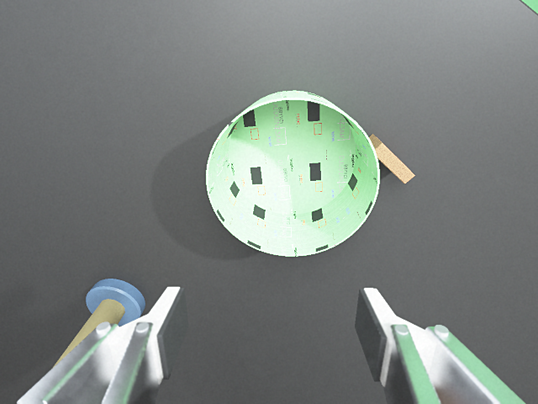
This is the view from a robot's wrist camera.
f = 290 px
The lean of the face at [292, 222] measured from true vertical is 3 deg.
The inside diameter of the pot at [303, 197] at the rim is 6.3 inches.
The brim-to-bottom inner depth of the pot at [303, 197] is 3.2 inches.
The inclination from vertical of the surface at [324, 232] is 3 deg.
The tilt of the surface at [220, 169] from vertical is 3 deg.
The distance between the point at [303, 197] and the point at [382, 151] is 4.4 inches.
